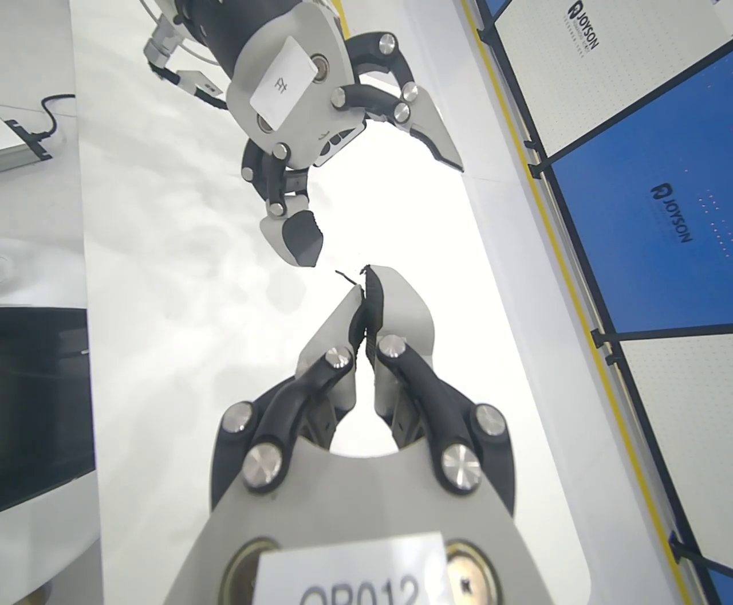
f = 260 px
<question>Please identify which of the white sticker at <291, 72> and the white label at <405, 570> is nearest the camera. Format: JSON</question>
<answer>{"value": "white label"}</answer>
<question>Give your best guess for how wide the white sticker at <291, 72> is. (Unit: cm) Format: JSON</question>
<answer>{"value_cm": 2.1}</answer>
